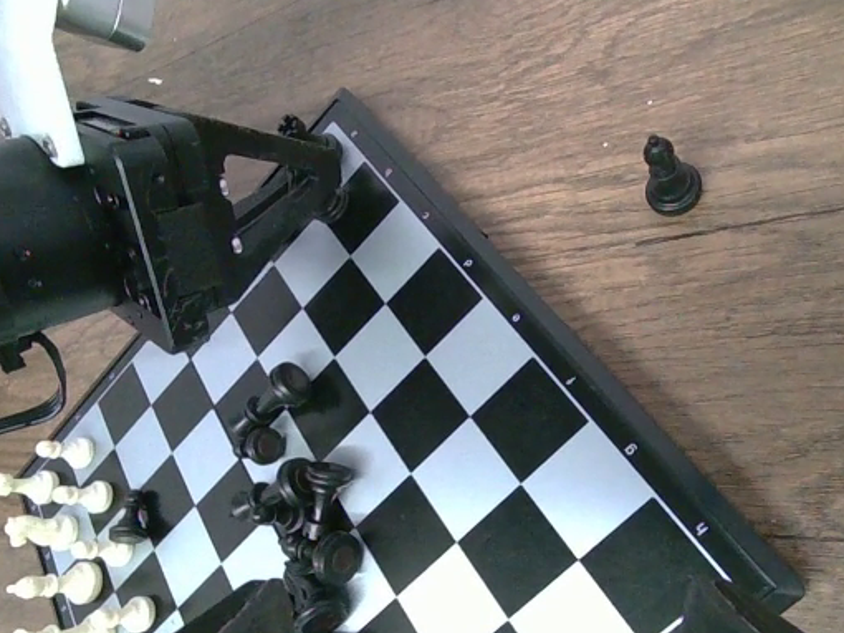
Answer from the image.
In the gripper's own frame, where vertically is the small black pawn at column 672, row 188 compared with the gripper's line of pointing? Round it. Up by 4 cm
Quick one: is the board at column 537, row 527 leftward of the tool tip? Nope
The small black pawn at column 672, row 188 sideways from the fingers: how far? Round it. Right by 6 cm
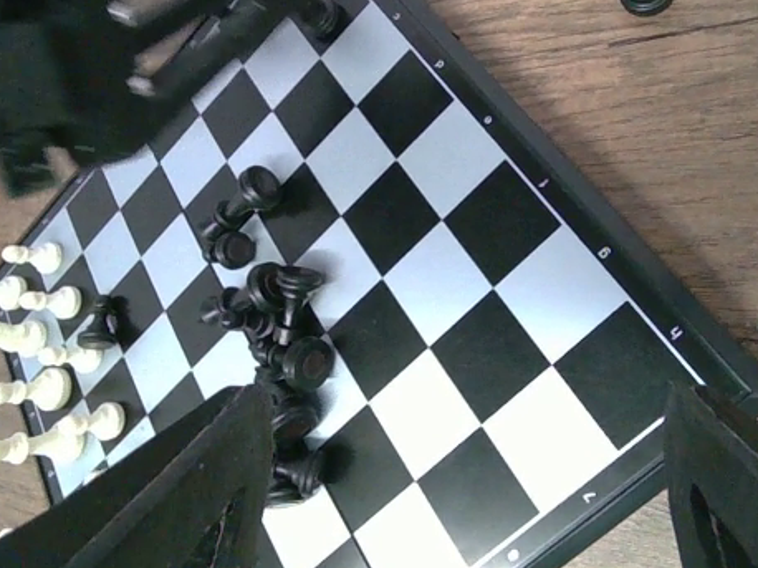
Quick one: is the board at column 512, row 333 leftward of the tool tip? Nope
